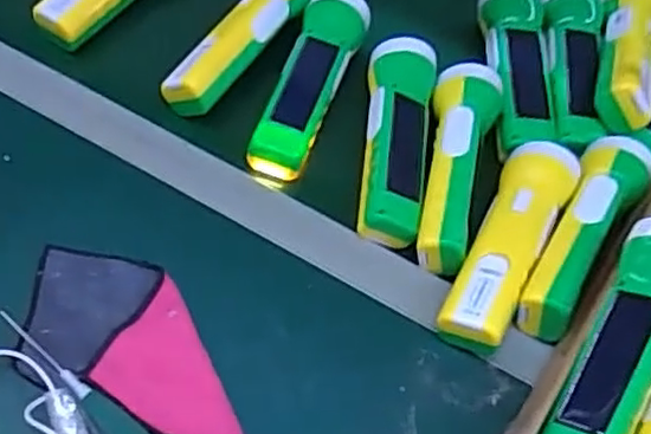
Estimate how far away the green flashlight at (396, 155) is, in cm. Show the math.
Opposite edges: (405, 36), (389, 248)
True size ≈ 16.0 cm
Size in the image = √((405 − 389)² + (248 − 36)²) = 213 px
Focal length ≈ 740 px
Distance = focal length × true size ÷ size in the image = 740 × 16.0 ÷ 213 = 55.6 cm
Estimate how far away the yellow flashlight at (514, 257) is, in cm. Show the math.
Opposite edges: (555, 143), (459, 345)
True size ≈ 15.7 cm
Size in the image = √((555 − 459)² + (345 − 143)²) = 224 px
Distance = focal length × true size ÷ size in the image = 740 × 15.7 ÷ 224 = 51.9 cm
